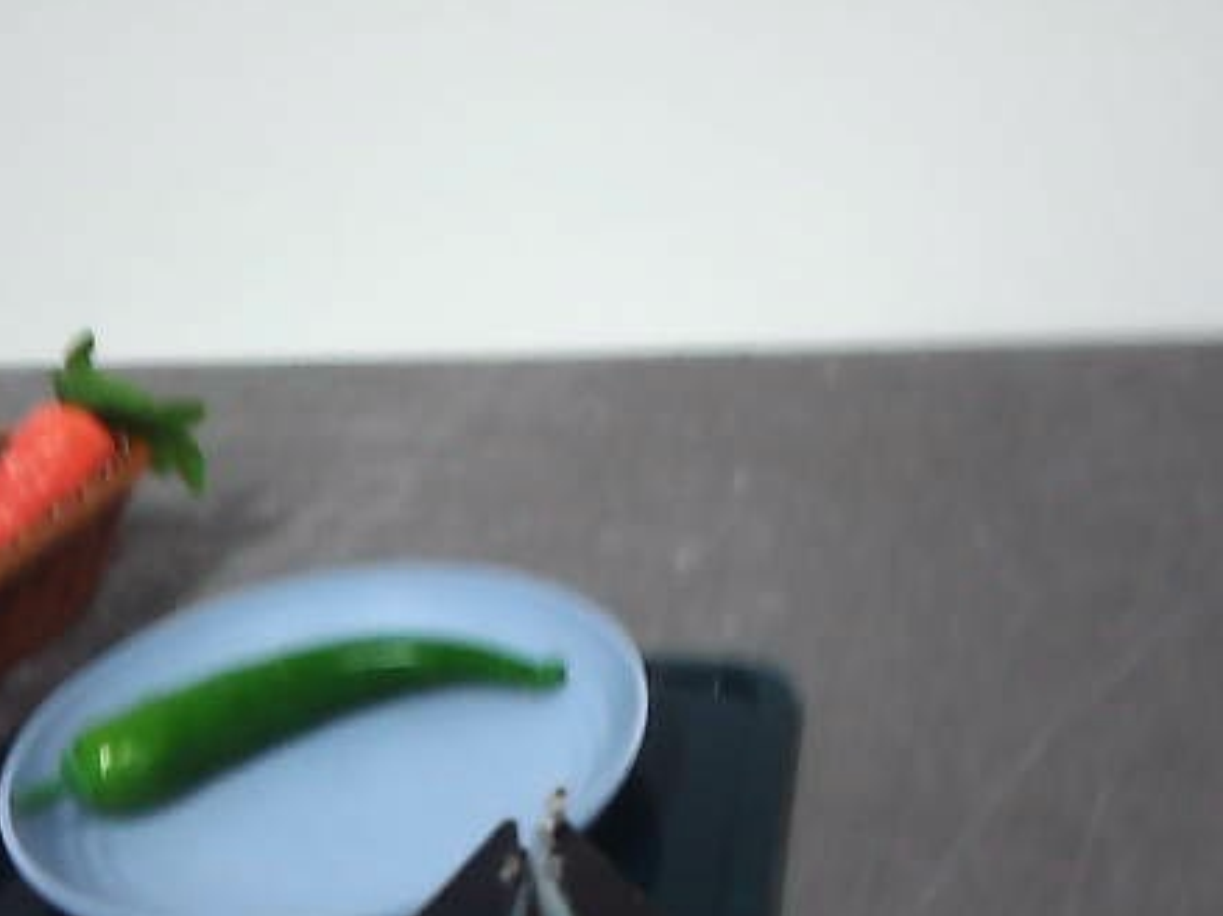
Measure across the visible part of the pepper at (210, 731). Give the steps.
Physical span: about 14.5 cm
Edge pixels: (57, 777), (493, 648)
Span in the image = sqrt((493 - 57)^2 + (777 - 648)^2) = 455 px
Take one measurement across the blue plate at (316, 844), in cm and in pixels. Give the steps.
Physical span: about 19.4 cm
Edge pixels: (51, 903), (587, 601)
Span in the image = sqrt((587 - 51)^2 + (903 - 601)^2) = 615 px
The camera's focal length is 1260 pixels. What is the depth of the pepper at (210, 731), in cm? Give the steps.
Depth = focal length * physical span / span in the image = 1260 * 14.5 / 455 = 40.2 cm
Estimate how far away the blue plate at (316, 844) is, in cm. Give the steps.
Depth = focal length * physical span / span in the image = 1260 * 19.4 / 615 = 39.7 cm
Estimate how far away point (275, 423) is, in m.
0.72
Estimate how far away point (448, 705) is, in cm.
43.3
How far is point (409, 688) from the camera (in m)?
0.44
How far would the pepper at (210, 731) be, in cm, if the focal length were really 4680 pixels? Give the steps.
Depth = focal length * physical span / span in the image = 4680 * 14.5 / 455 = 149.1 cm
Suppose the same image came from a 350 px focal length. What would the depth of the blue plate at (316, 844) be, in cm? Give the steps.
Depth = focal length * physical span / span in the image = 350 * 19.4 / 615 = 11.0 cm
